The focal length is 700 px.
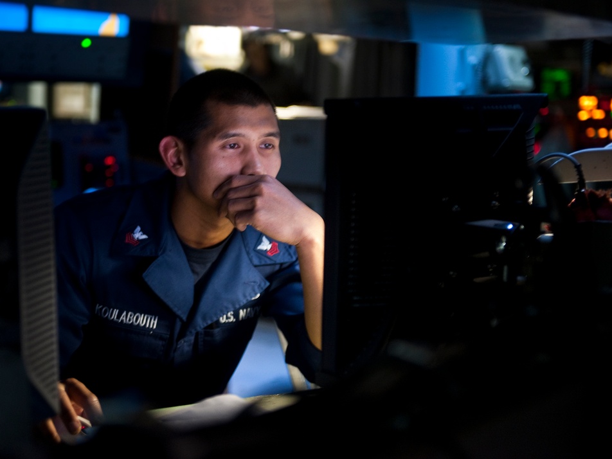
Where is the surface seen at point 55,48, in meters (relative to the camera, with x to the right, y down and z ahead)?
(-0.93, -0.67, 2.59)

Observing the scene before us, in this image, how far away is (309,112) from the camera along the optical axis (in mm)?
3609

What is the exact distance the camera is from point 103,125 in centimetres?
305

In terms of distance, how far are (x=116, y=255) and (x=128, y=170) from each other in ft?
5.87

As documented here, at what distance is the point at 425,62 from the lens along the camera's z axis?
2.08m

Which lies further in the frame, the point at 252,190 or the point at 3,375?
the point at 252,190

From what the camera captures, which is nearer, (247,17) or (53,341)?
(53,341)

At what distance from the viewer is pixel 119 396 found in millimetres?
1476

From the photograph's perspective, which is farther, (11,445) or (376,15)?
(376,15)

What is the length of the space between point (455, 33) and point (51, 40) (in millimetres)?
1637

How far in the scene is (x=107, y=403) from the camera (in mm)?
1384

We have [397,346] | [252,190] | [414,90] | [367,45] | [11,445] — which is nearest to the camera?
[11,445]

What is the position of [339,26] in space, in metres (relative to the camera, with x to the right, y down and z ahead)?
(0.07, -0.45, 1.56)

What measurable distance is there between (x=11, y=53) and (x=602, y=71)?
253 centimetres

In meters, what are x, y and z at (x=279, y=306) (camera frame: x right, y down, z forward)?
(-0.06, 0.17, 1.57)

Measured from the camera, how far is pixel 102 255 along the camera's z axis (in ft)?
4.72

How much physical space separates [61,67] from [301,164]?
3.93 feet

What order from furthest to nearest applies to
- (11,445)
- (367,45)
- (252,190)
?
1. (367,45)
2. (252,190)
3. (11,445)

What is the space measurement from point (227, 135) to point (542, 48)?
6.00 m

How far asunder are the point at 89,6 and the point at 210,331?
0.72 metres

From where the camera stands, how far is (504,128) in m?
1.00

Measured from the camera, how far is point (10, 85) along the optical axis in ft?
20.5

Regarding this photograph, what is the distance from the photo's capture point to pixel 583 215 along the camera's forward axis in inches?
44.3
